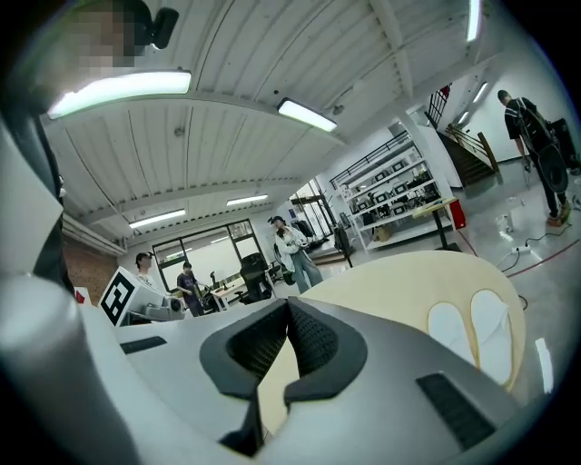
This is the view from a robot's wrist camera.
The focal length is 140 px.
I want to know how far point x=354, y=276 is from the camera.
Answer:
It's roughly 31.2 inches from the lens.
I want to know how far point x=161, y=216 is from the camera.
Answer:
It's roughly 89.2 inches from the lens.
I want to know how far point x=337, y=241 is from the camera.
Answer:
It's roughly 103.8 inches from the lens.
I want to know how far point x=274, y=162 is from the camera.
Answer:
It's roughly 124.1 inches from the lens.
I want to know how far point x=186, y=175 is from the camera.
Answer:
It's roughly 84.6 inches from the lens.
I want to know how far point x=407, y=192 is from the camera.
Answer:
It's roughly 87.1 inches from the lens.
